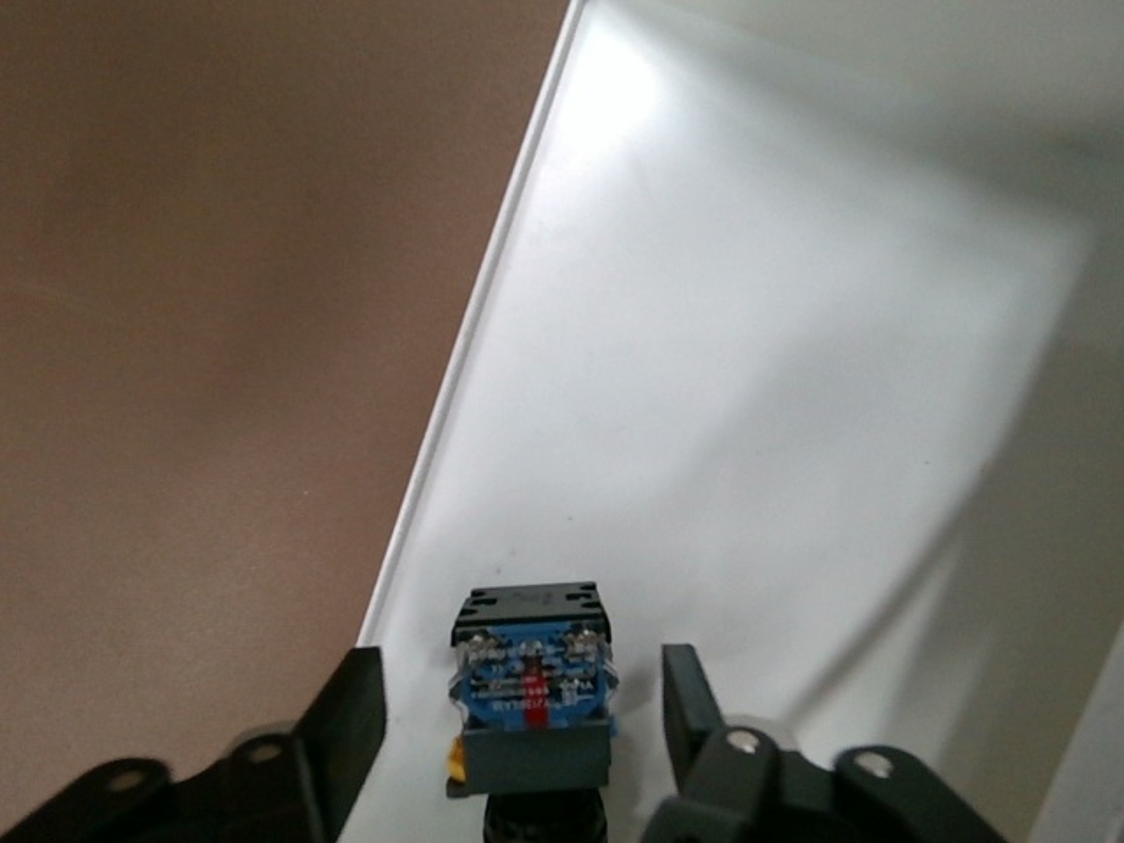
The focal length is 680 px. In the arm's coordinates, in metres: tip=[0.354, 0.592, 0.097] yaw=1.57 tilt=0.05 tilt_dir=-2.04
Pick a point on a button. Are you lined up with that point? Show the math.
Button: at (529, 696)
Spot straight below the gripper: (521, 671)
Error right in the image ≈ 0.004 m
Error up in the image ≈ 0.003 m
Image right, in the arm's axes = (cos(yaw), sin(yaw)) = (cos(1.57), sin(1.57)) = (0.001, 1.000)
Image up, in the arm's axes = (-sin(yaw), cos(yaw)) = (-1.000, 0.001)
Move = error right * image right + error up * image up = 0.004 * (0.001, 1.000) + 0.003 * (-1.000, 0.001) = (-0.003, 0.004) m
Goal = tip + move = (0.354, 0.592) + (-0.003, 0.004) = (0.351, 0.596) m
Length of the move = sqrt((-0.003)^2 + 0.004^2) = 0.005 m
Lined up (within 0.02 m)? 0.005 < 0.02, so yes
